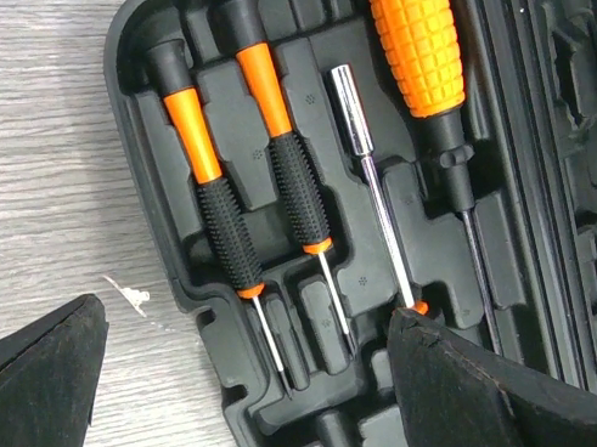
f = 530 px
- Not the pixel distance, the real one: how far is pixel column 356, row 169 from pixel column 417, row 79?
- Measured in 3D, the distance from pixel column 356, row 169 to pixel column 417, row 79 is 4.0 cm.
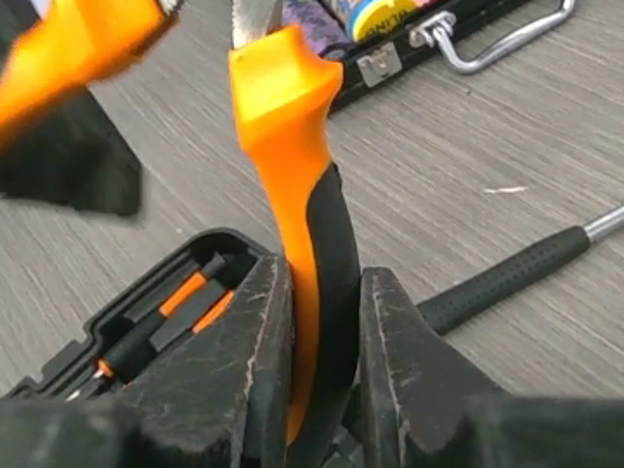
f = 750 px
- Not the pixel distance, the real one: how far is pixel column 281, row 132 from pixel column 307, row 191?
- Measured in 3D, the distance from pixel column 281, row 132 to pixel column 307, row 191 is 1.1 cm.
